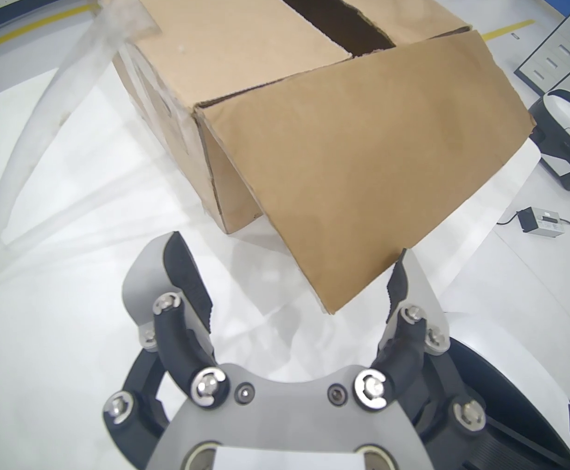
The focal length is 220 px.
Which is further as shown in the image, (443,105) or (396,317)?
(443,105)

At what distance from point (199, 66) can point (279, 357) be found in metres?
0.24

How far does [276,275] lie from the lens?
24.6 centimetres

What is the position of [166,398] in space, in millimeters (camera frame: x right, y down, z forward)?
(-107, 147, 190)

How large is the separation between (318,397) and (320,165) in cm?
10.5

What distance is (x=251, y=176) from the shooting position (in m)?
0.11

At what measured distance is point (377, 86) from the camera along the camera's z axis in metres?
0.14

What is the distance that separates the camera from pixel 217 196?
0.581 feet

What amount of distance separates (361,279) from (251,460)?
9.6cm

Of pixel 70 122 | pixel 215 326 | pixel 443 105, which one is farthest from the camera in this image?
pixel 70 122

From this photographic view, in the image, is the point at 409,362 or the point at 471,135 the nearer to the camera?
the point at 409,362

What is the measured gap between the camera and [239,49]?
0.420 feet

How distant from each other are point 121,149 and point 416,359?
35.4cm

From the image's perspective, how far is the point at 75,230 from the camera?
0.23 m

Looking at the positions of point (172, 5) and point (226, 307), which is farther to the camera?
point (226, 307)

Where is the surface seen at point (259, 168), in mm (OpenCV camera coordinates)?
(-13, -33, 110)

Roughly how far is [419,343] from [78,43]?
0.796 ft

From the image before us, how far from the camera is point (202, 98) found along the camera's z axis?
0.11 metres

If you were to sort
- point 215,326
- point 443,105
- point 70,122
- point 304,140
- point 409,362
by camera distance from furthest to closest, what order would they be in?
point 70,122
point 215,326
point 443,105
point 304,140
point 409,362

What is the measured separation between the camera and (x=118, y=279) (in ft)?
0.72

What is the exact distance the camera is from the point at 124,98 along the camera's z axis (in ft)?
1.00

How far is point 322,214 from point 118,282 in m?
0.22

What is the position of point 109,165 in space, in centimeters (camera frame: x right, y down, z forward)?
(-21.3, -8.5, 26.4)
